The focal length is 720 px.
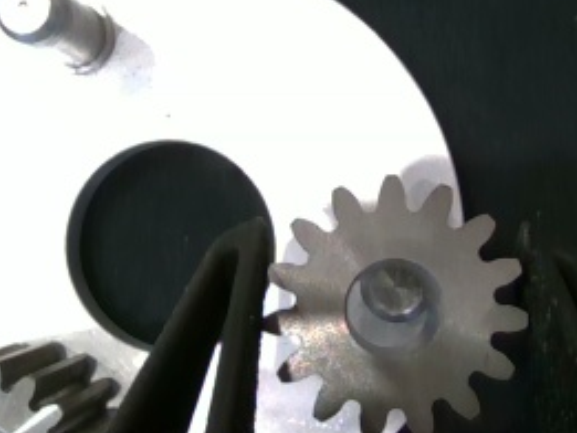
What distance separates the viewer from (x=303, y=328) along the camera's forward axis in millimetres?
115

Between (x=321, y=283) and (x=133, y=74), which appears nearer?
(x=321, y=283)

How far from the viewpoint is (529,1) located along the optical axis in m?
0.166

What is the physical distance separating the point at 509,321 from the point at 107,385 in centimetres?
9.6

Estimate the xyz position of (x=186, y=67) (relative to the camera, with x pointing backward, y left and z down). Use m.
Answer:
(-0.170, 0.023, -0.034)

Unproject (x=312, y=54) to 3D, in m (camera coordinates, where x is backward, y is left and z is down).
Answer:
(-0.165, -0.006, -0.036)

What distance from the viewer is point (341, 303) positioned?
115mm

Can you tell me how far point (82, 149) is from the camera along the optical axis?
17.3 cm

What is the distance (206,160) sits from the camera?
6.89 inches

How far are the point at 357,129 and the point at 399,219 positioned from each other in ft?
0.158

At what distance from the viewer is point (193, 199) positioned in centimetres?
17.6

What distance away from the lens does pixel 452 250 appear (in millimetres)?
119

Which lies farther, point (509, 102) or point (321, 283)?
point (509, 102)

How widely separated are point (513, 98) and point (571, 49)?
0.017 metres

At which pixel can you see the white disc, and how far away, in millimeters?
(43, 124), 174 millimeters

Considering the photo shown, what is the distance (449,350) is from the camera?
0.114 metres

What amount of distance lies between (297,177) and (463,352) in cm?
6.6
